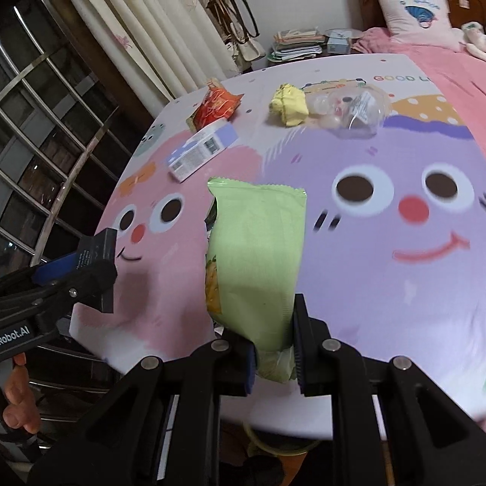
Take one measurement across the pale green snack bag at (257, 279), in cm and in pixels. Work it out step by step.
Actual size: about 3.7 cm
Opposite edges: (206, 277), (295, 282)
Apparent size = sqrt((295 - 206)^2 + (282 - 277)^2) = 89 px
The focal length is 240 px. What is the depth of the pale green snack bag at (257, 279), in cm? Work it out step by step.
Distance = focal length * actual size / apparent size = 240 * 3.7 / 89 = 10.0 cm
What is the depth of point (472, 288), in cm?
17.6
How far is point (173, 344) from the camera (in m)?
0.250
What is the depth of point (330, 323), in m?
0.214
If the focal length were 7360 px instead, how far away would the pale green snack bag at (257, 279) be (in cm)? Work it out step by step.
Distance = focal length * actual size / apparent size = 7360 * 3.7 / 89 = 306.0 cm
